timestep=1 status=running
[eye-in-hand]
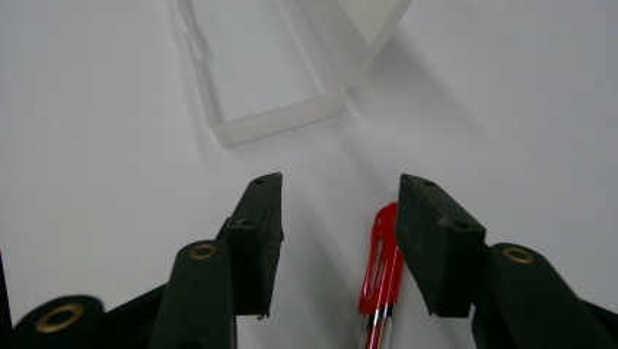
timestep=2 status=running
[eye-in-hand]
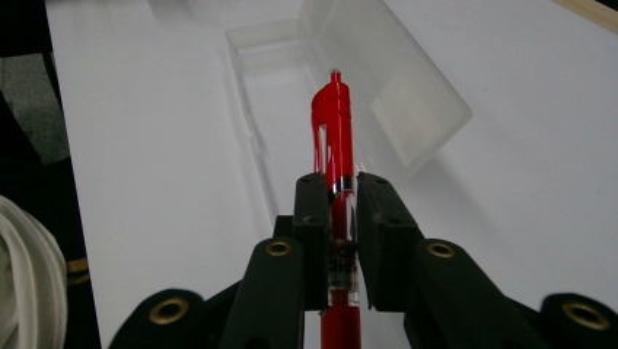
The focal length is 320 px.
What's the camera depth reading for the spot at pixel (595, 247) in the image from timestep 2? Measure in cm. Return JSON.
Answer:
{"result_cm": 19.9}
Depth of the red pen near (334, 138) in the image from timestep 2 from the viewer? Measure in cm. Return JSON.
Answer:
{"result_cm": 9.8}
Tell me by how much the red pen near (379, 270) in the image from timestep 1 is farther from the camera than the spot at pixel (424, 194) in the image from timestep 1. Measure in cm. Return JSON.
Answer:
{"result_cm": 4.8}
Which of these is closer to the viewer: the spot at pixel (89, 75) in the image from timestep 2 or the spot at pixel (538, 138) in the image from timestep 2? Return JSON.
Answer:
{"result": "spot at pixel (538, 138) in the image from timestep 2"}
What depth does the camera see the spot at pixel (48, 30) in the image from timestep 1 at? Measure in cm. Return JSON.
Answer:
{"result_cm": 21.5}
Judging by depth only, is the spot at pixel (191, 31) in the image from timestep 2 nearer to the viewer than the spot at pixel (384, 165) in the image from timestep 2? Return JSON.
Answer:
{"result": false}
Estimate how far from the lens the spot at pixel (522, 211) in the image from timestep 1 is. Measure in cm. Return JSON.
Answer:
{"result_cm": 15.2}
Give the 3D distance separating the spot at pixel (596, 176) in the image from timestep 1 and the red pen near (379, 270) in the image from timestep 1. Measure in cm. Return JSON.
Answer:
{"result_cm": 12.7}
